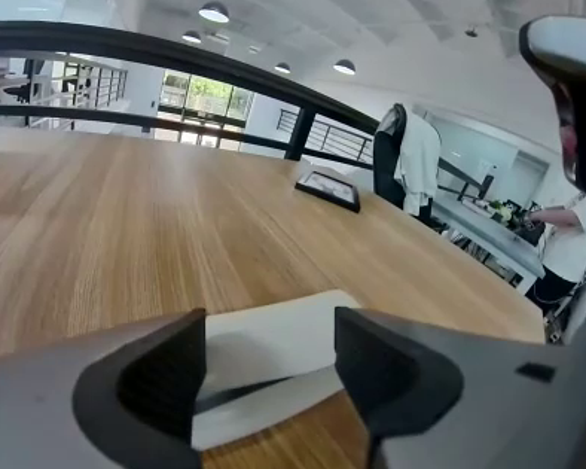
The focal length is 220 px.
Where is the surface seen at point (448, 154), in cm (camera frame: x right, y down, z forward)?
(395.1, -187.7, 488.5)

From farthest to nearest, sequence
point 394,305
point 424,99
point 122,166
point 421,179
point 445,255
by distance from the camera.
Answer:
point 424,99
point 421,179
point 445,255
point 122,166
point 394,305

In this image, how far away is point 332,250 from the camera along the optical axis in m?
0.310

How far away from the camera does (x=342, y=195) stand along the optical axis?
20.51 inches

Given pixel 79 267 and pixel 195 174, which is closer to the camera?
pixel 79 267

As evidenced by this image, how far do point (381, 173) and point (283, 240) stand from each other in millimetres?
666

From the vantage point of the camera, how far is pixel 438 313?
0.258 m

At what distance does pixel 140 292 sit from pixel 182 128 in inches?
24.63

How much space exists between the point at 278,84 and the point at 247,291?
2.332 ft

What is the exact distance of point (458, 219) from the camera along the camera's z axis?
107.6cm

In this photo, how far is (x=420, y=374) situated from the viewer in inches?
2.06

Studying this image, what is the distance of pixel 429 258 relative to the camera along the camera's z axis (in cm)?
39.6

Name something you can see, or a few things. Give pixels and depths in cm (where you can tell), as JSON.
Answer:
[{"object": "black railing", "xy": [89, 46], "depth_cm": 30.5}, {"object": "glasses case", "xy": [261, 343]}]

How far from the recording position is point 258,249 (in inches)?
10.16

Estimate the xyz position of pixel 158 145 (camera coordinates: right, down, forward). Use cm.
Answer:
(-32.0, -20.7, 45.0)

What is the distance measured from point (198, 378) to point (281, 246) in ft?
0.671

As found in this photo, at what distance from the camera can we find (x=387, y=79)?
4379 millimetres

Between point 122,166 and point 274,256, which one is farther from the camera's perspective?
point 122,166
